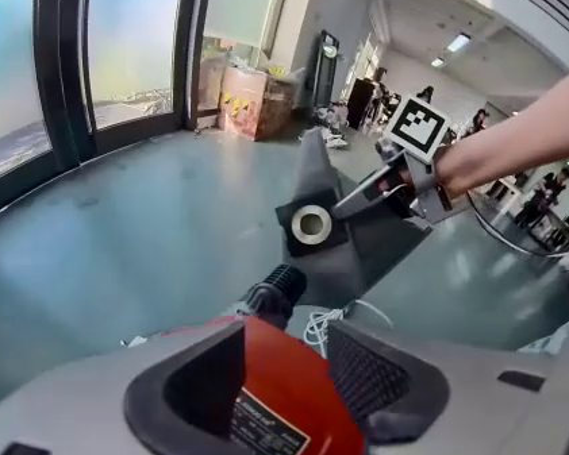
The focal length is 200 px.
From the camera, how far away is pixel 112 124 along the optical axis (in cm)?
92.2

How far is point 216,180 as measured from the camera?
1002 mm

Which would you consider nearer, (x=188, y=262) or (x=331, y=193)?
(x=331, y=193)

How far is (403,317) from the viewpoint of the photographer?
2.201 feet

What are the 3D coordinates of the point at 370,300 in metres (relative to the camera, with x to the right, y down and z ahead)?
(0.321, 0.272, 0.699)

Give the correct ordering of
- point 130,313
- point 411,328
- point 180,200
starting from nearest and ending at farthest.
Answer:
point 130,313 < point 411,328 < point 180,200

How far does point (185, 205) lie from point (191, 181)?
0.598 feet

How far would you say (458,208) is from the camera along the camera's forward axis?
0.23 meters

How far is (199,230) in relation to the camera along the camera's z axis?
2.488 ft

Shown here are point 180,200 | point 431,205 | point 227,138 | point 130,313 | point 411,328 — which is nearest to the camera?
point 431,205

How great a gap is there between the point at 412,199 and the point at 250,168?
1010mm

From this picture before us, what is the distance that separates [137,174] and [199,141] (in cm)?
51.0

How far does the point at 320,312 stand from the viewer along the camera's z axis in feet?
1.99

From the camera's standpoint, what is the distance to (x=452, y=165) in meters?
0.21

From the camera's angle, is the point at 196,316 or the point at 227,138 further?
the point at 227,138

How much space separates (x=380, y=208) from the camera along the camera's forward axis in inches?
11.19

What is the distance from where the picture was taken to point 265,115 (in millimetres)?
1325

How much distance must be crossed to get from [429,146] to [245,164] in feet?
3.56

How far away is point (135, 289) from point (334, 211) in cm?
62.8

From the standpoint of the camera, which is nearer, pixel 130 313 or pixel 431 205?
pixel 431 205

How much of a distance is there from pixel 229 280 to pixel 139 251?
0.34 metres

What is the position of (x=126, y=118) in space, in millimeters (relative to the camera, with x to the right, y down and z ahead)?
(-990, -689, 1005)

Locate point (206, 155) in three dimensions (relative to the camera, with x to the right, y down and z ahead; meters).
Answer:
(-0.467, -0.428, 1.141)
